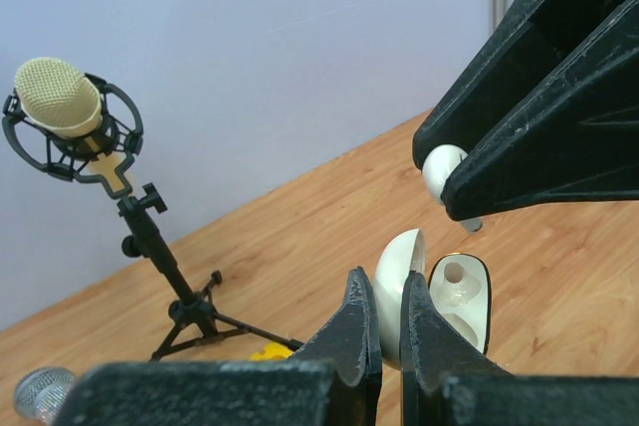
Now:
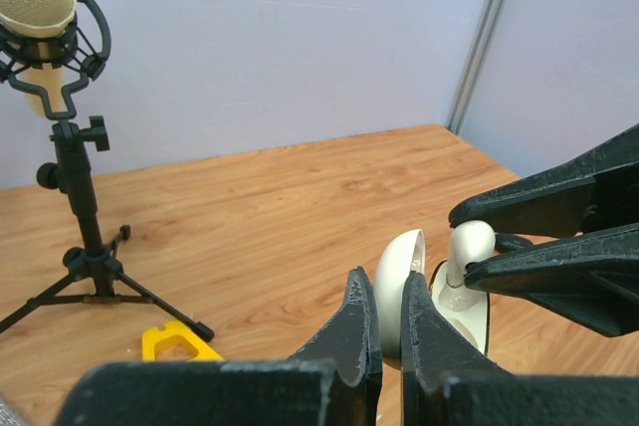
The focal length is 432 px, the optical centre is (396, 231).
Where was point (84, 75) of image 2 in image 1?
[128, 153]
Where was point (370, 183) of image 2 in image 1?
hidden
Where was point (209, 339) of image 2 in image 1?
hidden
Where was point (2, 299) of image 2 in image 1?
[138, 358]
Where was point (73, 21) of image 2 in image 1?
[103, 111]
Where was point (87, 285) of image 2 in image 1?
[194, 330]
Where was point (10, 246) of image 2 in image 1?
[135, 314]
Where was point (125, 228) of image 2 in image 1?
[216, 273]
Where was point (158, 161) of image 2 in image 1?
[231, 207]
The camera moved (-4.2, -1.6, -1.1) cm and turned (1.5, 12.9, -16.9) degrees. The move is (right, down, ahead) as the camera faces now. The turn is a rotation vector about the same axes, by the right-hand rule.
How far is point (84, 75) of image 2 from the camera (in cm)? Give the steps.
Match in image 1: (128, 153)
Lens distortion: small
Corrected for the turn = (128, 153) rotated by (-1.5, -12.9, 16.9) degrees = (15, 48)
Parallax in x = 15 - 84 = -69 px
Pixels from centre = 15 - 396 = -381 px
Depth = (focal length · move right - pixels from centre · move ahead) / parallax = (432 · (-4.2) - (-381) · (-1.1)) / (-69) = (-1814.4 - 419.1) / (-69) = -2233.5 / (-69) = 32.4 cm
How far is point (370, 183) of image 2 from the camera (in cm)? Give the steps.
Match in image 1: hidden, so can't triangulate
Estimated depth ≈ 73.5 cm
